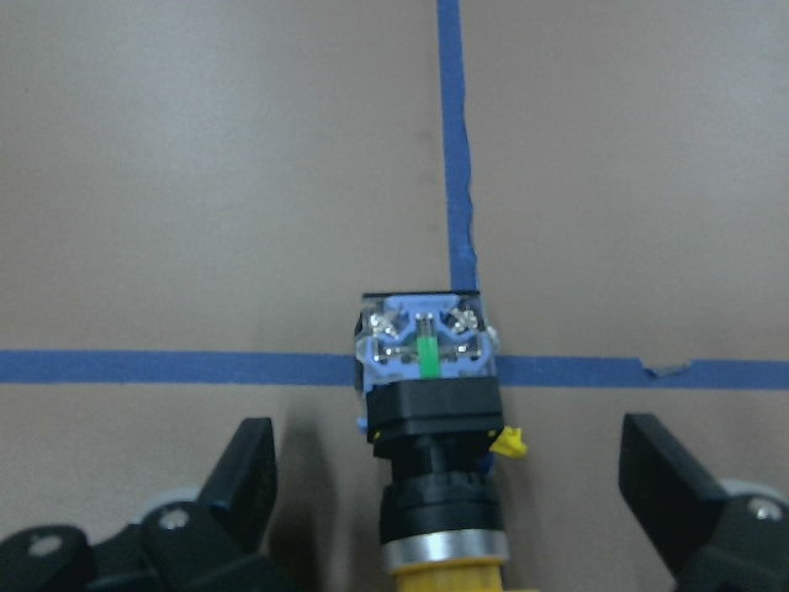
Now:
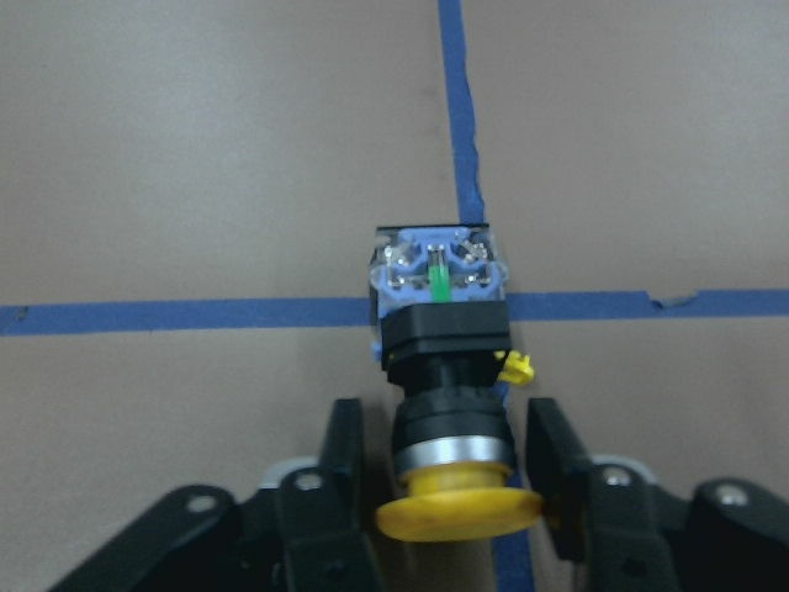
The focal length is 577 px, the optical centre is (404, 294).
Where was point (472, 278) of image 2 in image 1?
[462, 348]
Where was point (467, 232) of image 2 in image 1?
[457, 299]
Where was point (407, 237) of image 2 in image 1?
[394, 305]
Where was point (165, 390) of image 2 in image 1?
[135, 450]
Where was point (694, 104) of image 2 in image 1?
[695, 160]
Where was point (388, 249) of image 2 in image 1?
[375, 318]
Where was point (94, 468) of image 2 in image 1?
hidden
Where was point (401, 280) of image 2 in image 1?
[388, 352]
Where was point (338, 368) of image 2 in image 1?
[318, 431]
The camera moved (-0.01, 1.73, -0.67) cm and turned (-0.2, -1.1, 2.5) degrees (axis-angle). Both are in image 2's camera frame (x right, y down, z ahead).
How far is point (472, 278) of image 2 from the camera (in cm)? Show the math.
Same point in image 1: (462, 348)
Lens distortion: small
With the camera's turn undone = (462, 348) rotated by (0.2, 1.1, -2.5) degrees = (475, 343)
Parallax in y = 343 − 278 = 65 px
Pixels from centre = 343 − 294 = 49 px
Depth = (focal length × move down − pixels from centre × move ahead) / parallax = (577 × 1.73 − 49 × (-0.67)) / 65 = (998.21 − (-32.83)) / 65 = 1031.04 / 65 = 15.9 cm
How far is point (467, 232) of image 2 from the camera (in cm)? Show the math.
Same point in image 1: (457, 299)
Lens distortion: small
With the camera's turn undone = (457, 299) rotated by (0.2, 1.1, -2.5) degrees = (468, 294)
Parallax in y = 294 − 232 = 62 px
Pixels from centre = 294 − 294 = 0 px
Depth = (focal length × move down − pixels from centre × move ahead) / parallax = (577 × 1.73 − 0 × (-0.67)) / 62 = (998.21 − 0) / 62 = 998.21 / 62 = 16.1 cm
